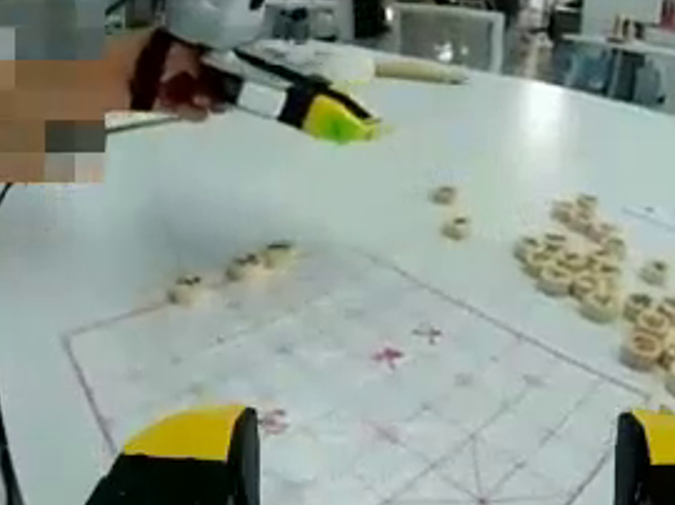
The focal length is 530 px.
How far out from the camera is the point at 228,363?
0.316 metres

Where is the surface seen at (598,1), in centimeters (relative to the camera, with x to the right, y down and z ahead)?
(248.7, -240.9, 420.3)

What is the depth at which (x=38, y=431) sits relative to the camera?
0.253 meters

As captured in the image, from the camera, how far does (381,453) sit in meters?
0.255

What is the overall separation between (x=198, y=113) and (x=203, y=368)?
0.215 metres

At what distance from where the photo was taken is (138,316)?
1.170 ft

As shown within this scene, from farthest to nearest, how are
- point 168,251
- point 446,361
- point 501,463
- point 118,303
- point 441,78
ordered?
point 441,78 → point 168,251 → point 118,303 → point 446,361 → point 501,463

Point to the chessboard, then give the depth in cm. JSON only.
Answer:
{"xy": [376, 446], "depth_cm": 25.9}

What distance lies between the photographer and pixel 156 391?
0.957 ft

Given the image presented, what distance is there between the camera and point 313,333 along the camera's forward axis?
0.345 m

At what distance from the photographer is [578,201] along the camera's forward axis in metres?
0.511

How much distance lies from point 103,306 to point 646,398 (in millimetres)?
367

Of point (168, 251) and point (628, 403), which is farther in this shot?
point (168, 251)

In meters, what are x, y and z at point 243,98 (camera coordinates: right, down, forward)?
(-0.070, -0.108, 0.365)

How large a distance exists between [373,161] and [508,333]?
358 millimetres

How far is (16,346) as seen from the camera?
0.313 m

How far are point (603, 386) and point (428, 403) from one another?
10.7cm

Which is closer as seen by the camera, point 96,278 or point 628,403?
point 628,403
